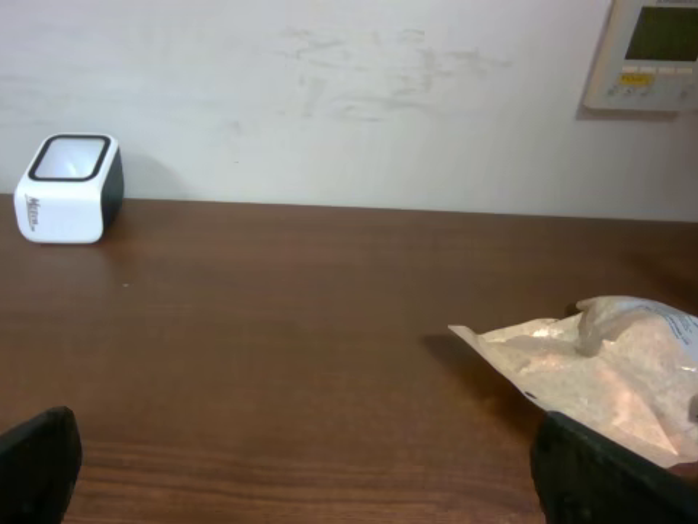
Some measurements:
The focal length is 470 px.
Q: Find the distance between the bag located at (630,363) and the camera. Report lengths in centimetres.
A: 35.4 centimeters
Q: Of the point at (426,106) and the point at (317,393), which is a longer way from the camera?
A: The point at (426,106)
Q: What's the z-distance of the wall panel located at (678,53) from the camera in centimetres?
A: 55.9 centimeters
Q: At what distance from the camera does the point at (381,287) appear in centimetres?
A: 46.9 centimeters
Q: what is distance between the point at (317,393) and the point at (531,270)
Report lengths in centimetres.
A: 29.9 centimeters
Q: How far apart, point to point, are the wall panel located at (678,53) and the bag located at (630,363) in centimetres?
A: 40.4 centimeters
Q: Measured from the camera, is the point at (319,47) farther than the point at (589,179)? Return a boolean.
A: False
